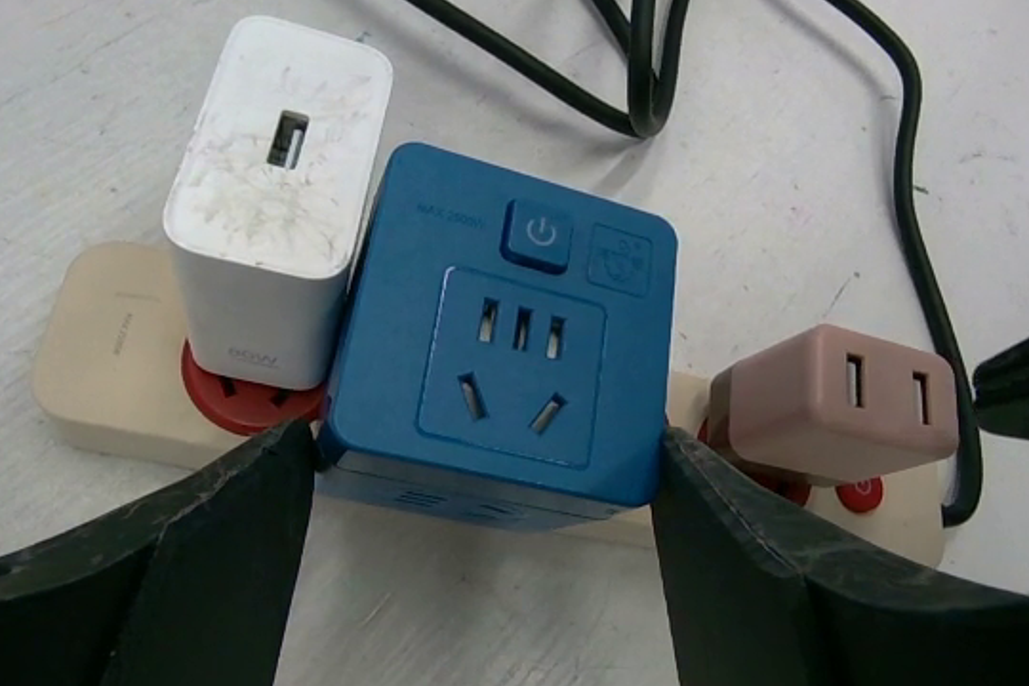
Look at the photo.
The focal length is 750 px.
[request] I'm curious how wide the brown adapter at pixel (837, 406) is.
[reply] 57mm
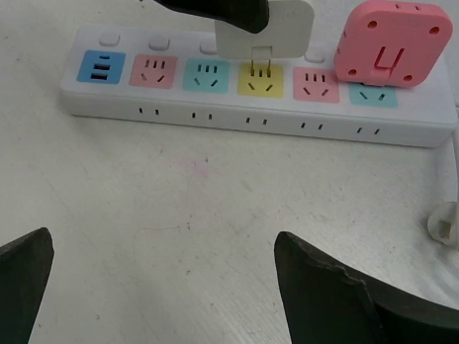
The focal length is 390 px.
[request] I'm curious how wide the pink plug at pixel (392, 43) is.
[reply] 67mm
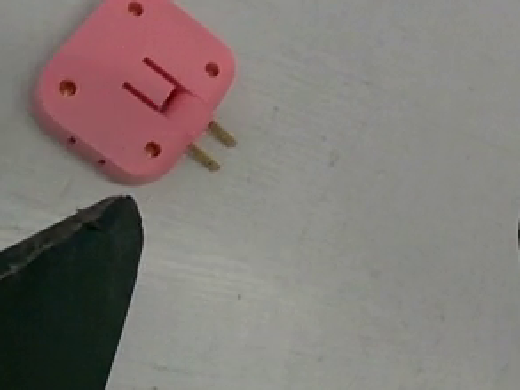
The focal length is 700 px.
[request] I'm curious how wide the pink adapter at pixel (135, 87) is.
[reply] 57mm
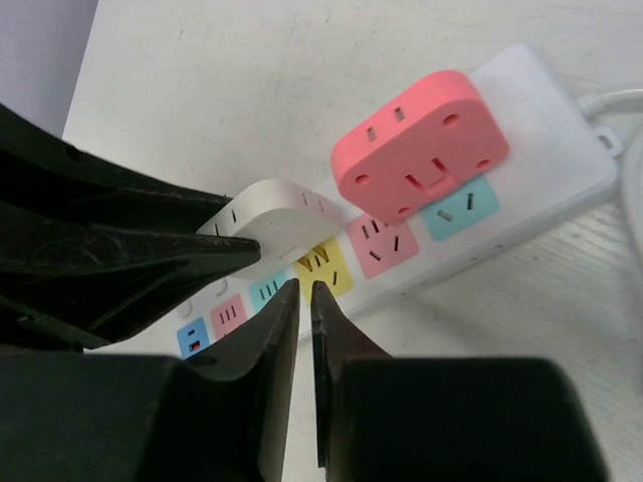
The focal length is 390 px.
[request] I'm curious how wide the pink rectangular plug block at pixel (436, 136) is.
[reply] 63mm
